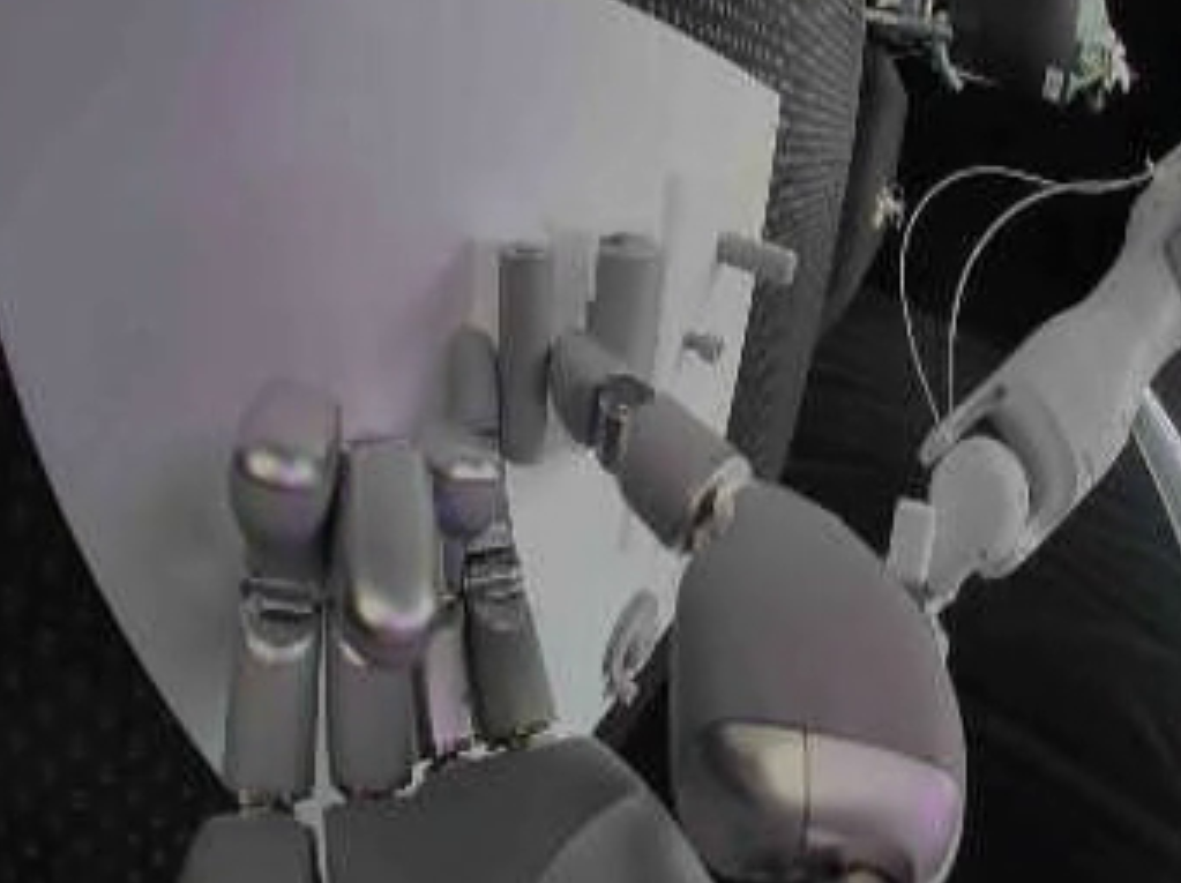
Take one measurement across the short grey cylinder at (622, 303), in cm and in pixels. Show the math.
Real size ≈ 2.2 cm
Edge pixels: (594, 300), (660, 308)
Size in pixels = sqrt((660 - 594)^2 + (308 - 300)^2) = 66 px
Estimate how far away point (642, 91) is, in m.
0.15
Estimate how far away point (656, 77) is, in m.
0.16
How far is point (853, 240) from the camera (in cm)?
125.5
